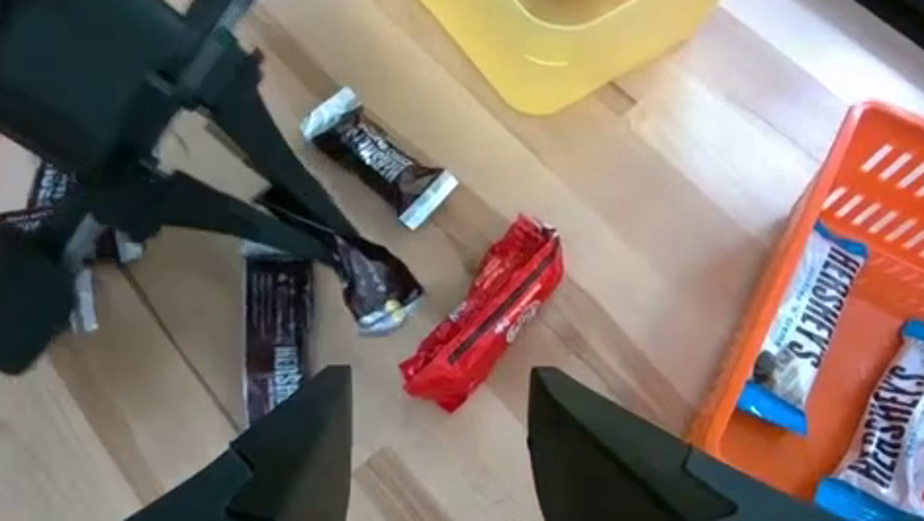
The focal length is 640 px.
Prompt: Is the closest approach of the TCP's axis to the red candy @ (x=447, y=369) within 2.2 centimetres?
Response: nope

Prompt: In the image seen by the wrist camera, must the arm shift upward or downward to aim at the yellow tub @ (x=556, y=36)?
Response: up

Prompt: Give the along-axis distance from the fingertip plane to the yellow tub @ (x=556, y=36). (Unit: cm)
Response: 15.6 centimetres

Prompt: The orange basket @ (x=917, y=190): how far in front of the fingers, along the direction the hand points, in cm?
Response: 14.3 centimetres

Prompt: If you want to line up with the orange basket @ (x=917, y=190), is it a left or a right move?
Response: right

Prompt: Where does the orange basket @ (x=917, y=190) lie vertically with respect to the gripper's line of approach, according to the wrist camera, in cm?
Response: 0.8 centimetres up

Prompt: how much further forward from the fingertips to the red candy @ (x=447, y=369)
(Unit: cm)
Response: 11.4 centimetres

